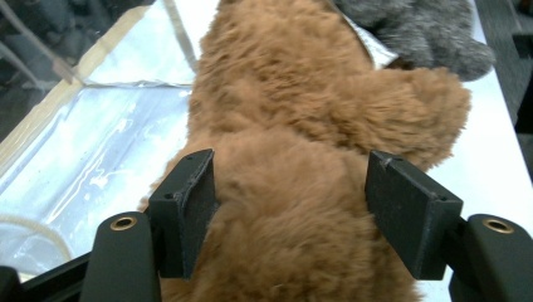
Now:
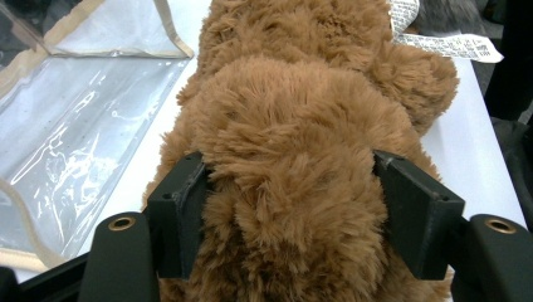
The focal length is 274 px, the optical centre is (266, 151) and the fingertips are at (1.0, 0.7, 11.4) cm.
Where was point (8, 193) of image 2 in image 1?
[45, 234]
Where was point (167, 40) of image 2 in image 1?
[190, 72]
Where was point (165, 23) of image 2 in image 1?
[187, 57]
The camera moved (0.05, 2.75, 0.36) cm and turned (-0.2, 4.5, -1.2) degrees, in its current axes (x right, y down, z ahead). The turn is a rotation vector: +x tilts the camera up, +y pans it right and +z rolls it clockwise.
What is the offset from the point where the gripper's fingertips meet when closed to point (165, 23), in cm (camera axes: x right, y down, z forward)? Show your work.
Match in image 1: (187, 57)
Lens distortion: small
Corrected for the turn = (187, 57) rotated by (0.2, -4.5, 1.2) degrees = (165, 52)
Shift in y = 52 − 23 = 29 px
Pixels from centre = 52 − 151 = -99 px
Depth = (focal length × move down − pixels from centre × move ahead) ÷ shift = (274 × 2.75 − (-99) × 0.36) ÷ 29 = (753.5 − (-35.64)) ÷ 29 = 789.14 ÷ 29 = 27.2 cm
Right of the camera ≈ -10.2 cm
Down from the camera ≈ -12.8 cm
From the fingertips = (right, down, depth) − fingertips = (-10.2, -12.8, 27.2) − (1.0, 0.7, 11.4) = (-11.2, -13.5, 15.8) cm
Is that point where the fingertips would close? no
